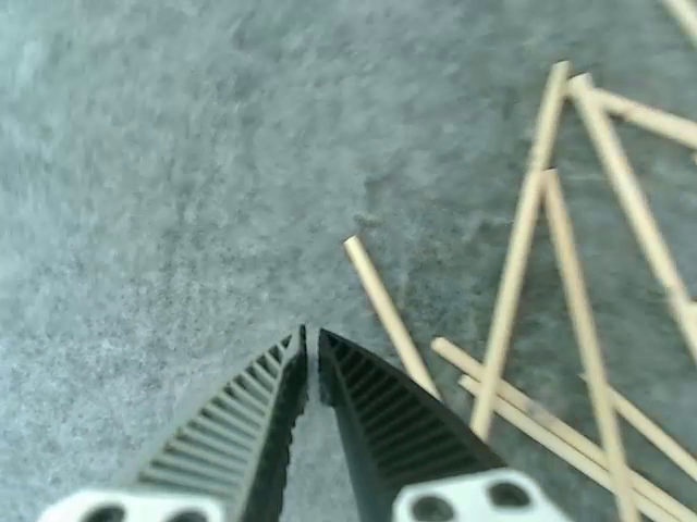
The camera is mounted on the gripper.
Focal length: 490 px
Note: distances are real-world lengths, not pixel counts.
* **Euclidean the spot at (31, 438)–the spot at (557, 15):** 25.1cm
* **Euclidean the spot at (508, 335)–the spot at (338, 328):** 6.3cm
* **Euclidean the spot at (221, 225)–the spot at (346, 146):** 5.5cm
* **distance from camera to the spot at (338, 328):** 18.1cm
